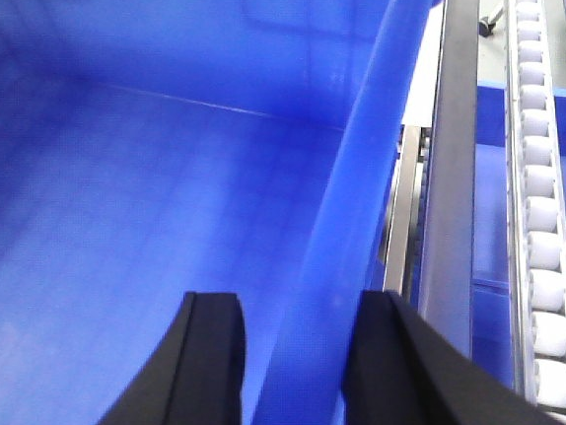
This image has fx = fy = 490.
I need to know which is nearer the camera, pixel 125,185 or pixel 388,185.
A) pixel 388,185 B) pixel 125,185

A) pixel 388,185

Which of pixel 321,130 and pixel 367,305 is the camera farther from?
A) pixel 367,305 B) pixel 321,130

B) pixel 321,130

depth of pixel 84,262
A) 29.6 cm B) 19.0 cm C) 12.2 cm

A) 29.6 cm

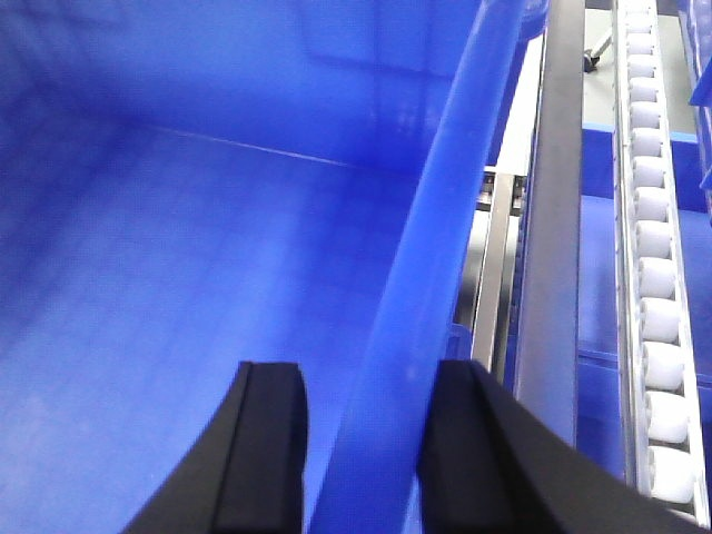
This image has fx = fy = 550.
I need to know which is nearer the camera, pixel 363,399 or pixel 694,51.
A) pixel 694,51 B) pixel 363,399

B) pixel 363,399

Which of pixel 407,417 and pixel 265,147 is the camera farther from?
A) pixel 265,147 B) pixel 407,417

A) pixel 265,147

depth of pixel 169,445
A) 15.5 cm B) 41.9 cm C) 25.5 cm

C) 25.5 cm

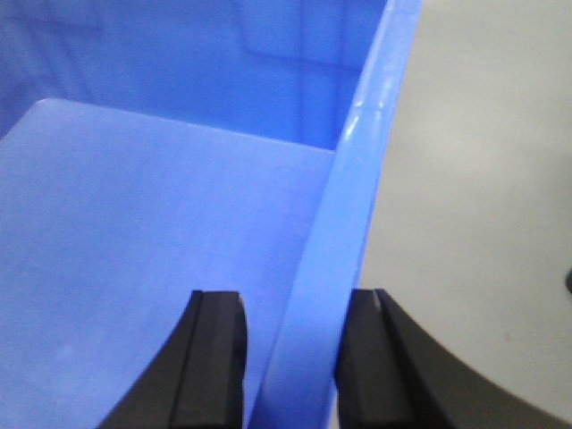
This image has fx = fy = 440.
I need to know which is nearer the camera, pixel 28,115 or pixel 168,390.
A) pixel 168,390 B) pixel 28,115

A) pixel 168,390

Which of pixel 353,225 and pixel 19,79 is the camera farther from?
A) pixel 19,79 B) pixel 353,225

A) pixel 19,79

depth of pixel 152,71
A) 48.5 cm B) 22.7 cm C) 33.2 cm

C) 33.2 cm

